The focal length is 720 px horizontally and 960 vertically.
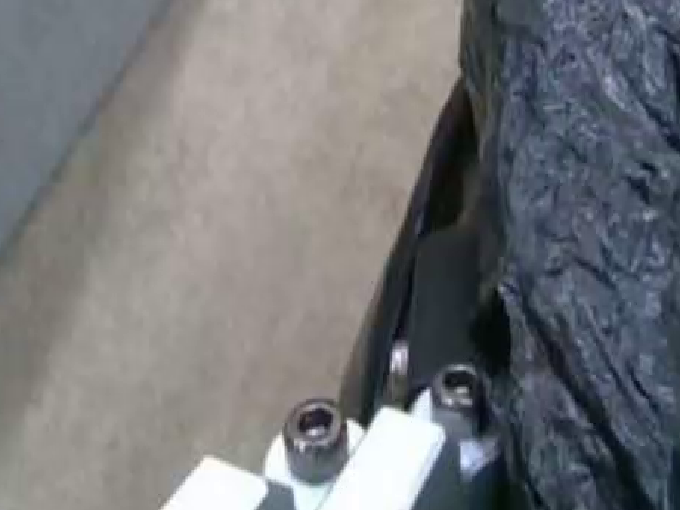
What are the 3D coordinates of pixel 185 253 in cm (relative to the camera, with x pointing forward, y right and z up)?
(50.3, -10.0, 0.2)

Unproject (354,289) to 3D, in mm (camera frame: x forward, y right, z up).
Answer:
(479, 11, -16)

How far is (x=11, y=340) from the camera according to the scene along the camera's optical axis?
495 mm

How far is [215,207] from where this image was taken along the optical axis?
51.3 cm

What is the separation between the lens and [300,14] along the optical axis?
56.8 cm

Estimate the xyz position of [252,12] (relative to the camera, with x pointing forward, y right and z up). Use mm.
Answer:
(572, -66, 142)

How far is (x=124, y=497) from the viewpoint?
0.449 m

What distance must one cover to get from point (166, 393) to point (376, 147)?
18.5 cm

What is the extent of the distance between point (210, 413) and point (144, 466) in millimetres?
43

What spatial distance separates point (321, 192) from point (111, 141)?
0.154 metres

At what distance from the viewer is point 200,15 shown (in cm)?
57.6

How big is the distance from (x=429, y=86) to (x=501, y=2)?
42.1 cm

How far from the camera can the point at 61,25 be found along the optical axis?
1.556 ft

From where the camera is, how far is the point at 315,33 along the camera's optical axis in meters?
0.559

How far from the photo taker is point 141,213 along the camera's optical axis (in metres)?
0.517

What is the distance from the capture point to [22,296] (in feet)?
1.657

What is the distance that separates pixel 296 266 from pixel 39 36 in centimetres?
18.6
